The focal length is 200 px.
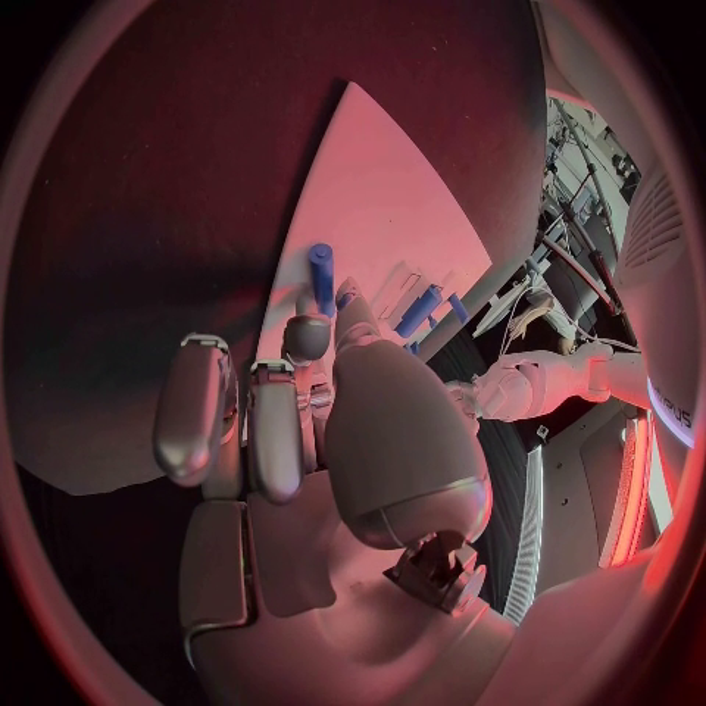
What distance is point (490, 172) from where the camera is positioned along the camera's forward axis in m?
0.131

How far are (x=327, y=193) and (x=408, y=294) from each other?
0.415 ft

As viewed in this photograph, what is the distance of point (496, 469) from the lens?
1.520m

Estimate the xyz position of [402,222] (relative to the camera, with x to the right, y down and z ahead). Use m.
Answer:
(0.040, -0.076, 0.132)

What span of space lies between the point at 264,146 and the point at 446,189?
0.133 meters

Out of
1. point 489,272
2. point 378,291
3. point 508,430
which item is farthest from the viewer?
point 508,430

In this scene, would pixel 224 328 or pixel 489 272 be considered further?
pixel 489 272

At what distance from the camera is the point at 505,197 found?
0.171m

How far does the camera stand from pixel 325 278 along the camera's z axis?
0.117 meters

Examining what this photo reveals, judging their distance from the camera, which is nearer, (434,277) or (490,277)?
(434,277)

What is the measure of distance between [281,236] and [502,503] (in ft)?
7.798

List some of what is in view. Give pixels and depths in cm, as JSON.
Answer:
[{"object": "small blue peg", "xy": [322, 275], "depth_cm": 11.4}, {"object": "board", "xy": [377, 190], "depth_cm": 10.2}]

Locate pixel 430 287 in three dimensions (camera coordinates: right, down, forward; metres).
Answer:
(0.084, -0.053, 0.190)

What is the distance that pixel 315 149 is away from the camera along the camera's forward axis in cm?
7.3

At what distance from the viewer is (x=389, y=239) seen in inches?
5.45

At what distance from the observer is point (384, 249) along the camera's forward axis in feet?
0.476

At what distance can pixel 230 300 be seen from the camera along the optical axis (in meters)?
0.111

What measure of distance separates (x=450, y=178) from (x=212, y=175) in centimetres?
15.6
